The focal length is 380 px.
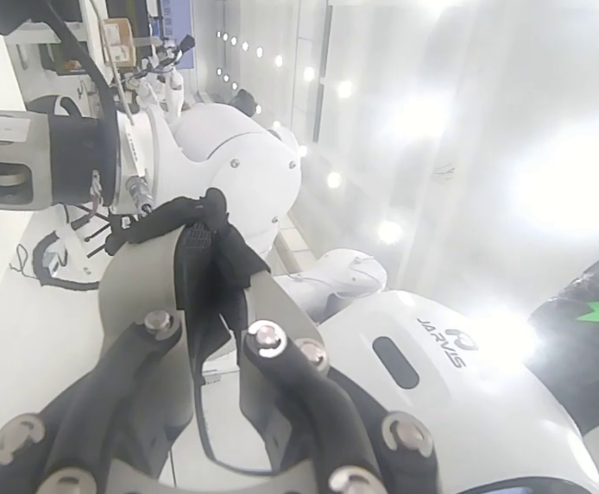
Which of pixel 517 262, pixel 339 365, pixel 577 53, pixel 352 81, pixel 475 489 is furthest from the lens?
pixel 352 81

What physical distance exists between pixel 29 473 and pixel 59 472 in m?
0.011

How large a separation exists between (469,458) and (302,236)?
5892mm

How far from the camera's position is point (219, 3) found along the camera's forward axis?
6.324m

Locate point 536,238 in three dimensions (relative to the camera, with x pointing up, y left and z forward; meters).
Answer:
(0.085, -2.069, 4.045)

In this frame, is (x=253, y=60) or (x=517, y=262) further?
(x=253, y=60)

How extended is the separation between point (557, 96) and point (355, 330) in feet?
13.233

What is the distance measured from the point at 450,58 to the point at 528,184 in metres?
1.551

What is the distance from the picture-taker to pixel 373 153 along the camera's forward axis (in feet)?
17.809

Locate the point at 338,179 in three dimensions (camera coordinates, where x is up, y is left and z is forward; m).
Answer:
(1.023, -0.507, 6.049)

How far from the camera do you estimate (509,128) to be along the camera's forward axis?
4.069 m

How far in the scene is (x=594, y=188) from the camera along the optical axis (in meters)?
3.638

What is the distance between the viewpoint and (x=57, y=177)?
204 mm

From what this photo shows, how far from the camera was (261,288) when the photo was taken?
11.0cm

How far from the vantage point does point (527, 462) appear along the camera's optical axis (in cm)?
40.5

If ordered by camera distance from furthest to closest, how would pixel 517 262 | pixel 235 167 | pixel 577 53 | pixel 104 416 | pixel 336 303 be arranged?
pixel 517 262 → pixel 577 53 → pixel 336 303 → pixel 235 167 → pixel 104 416

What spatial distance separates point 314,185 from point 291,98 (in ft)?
5.248

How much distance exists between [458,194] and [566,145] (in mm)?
1024

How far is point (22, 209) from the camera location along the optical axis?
19.8 centimetres

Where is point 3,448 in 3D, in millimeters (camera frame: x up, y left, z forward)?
(-38, 55, 63)

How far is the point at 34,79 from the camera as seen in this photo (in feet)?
7.930

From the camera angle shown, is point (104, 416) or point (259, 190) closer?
point (104, 416)

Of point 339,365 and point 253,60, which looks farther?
point 253,60
